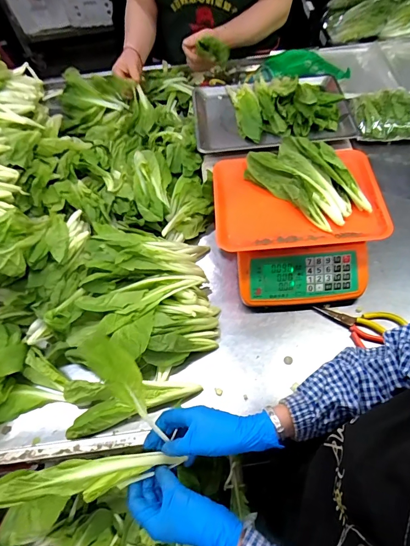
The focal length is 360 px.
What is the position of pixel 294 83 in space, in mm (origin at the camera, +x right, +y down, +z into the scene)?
(176, -360, 734)

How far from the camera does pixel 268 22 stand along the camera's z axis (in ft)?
3.437

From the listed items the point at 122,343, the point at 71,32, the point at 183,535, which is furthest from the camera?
the point at 71,32

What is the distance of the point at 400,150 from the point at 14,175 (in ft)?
2.700

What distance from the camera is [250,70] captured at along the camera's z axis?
3.643ft

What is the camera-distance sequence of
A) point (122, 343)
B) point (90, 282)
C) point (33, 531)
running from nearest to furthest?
point (33, 531) → point (122, 343) → point (90, 282)

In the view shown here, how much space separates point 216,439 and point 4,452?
361 mm

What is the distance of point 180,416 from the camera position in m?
0.442

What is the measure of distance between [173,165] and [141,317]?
408mm

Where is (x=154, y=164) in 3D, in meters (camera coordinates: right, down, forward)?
(-0.102, -0.224, 0.823)

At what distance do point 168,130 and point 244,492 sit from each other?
839 millimetres

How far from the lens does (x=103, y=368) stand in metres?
0.438

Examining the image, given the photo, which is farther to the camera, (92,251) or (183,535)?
(92,251)

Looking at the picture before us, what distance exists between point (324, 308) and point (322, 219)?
16.1 centimetres

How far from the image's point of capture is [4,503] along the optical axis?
0.352 m

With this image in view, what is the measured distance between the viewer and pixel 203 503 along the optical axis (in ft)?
1.217

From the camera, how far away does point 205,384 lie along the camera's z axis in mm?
598

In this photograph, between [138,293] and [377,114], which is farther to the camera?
[377,114]

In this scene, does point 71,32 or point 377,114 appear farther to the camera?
point 71,32

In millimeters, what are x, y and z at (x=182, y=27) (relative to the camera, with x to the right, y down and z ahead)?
(-50, -646, 1075)

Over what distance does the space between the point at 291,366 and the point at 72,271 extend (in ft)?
1.424

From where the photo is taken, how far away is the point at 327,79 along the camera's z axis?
2.845 ft

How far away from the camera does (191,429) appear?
0.420 m
